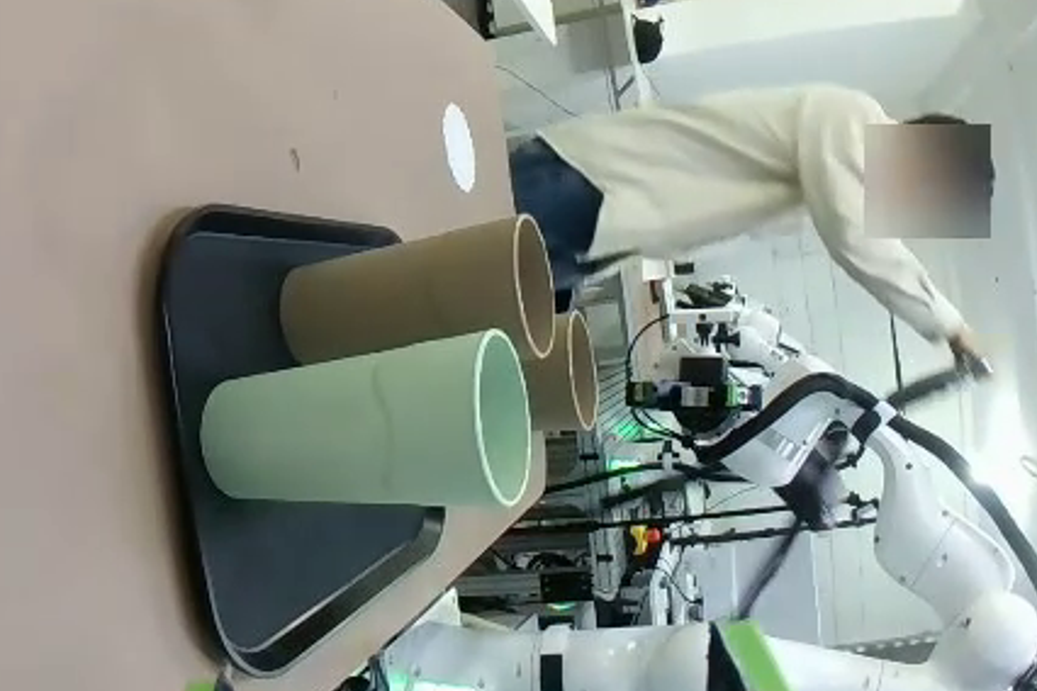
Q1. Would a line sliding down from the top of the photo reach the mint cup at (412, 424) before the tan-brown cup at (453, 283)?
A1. No

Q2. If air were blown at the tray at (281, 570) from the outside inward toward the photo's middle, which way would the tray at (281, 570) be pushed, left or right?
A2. Right

